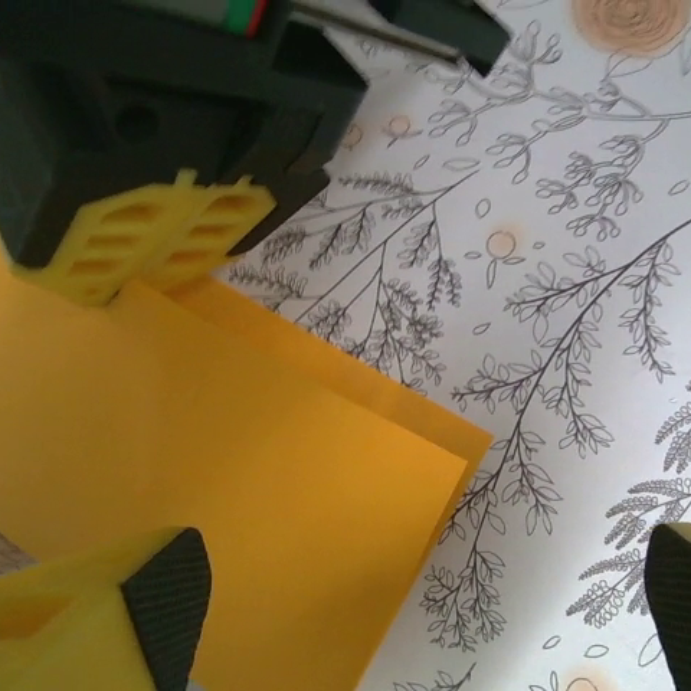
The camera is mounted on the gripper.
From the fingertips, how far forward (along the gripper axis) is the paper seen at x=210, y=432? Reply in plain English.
Projected onto the approach axis, the distance from the fingertips to the paper seen at x=210, y=432 comes to 4.9 centimetres.

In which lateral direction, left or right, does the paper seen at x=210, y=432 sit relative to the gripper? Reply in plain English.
With the gripper as reference, the paper seen at x=210, y=432 sits to the left.

